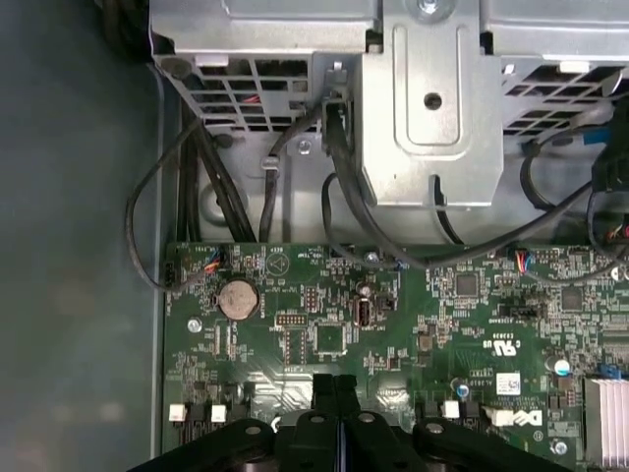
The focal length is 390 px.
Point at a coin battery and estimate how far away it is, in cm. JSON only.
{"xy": [237, 298], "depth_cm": 20.3}
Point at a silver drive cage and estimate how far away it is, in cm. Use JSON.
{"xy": [432, 98], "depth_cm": 13.4}
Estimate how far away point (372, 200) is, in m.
0.13
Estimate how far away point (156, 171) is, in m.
0.18
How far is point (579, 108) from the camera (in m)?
0.18
